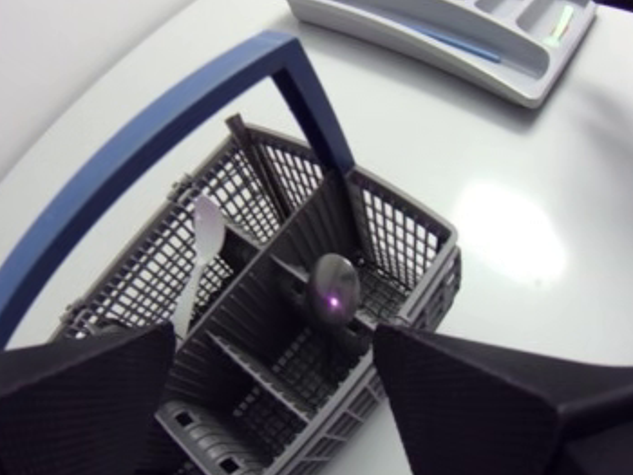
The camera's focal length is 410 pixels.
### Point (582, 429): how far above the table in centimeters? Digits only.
22.8

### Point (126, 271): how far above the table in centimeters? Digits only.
11.0

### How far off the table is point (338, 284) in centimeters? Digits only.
12.6

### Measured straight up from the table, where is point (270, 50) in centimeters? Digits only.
20.9

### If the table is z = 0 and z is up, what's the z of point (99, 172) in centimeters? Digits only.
21.8

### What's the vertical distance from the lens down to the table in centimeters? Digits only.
28.7

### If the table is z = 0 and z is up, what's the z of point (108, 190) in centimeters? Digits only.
21.4

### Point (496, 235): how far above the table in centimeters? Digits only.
0.0

